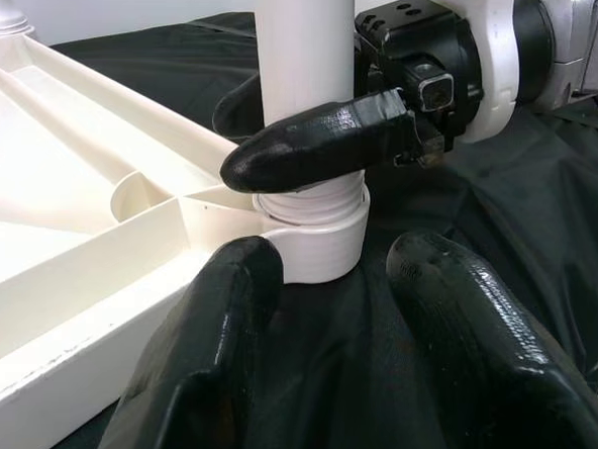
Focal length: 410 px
Question: Which is further into the scene, point [544, 180] or point [188, 259]?
Answer: point [544, 180]

Question: Camera distance of point [520, 153]?
Answer: 0.244 m

Question: Less than 0.08 m between the lens and point [140, 313]? Reply YES or NO.
Answer: NO

Question: Out of point [51, 218] and point [541, 68], which one is the farther away?
Answer: point [51, 218]

